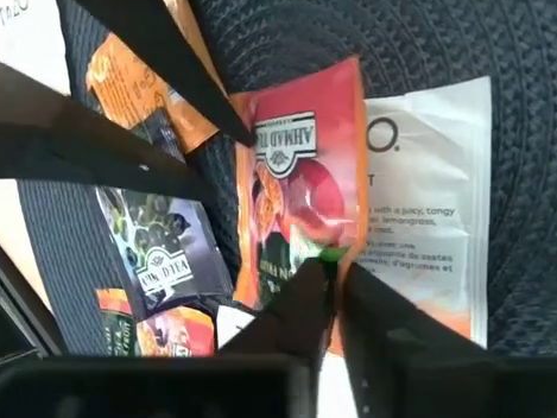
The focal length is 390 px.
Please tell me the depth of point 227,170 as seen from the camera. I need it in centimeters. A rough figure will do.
14cm
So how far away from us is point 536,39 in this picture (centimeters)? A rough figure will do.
9cm
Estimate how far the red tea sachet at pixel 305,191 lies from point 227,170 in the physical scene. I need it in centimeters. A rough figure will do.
4cm
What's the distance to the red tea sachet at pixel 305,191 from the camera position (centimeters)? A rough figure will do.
11cm
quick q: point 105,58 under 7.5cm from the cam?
no
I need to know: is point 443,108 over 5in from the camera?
no
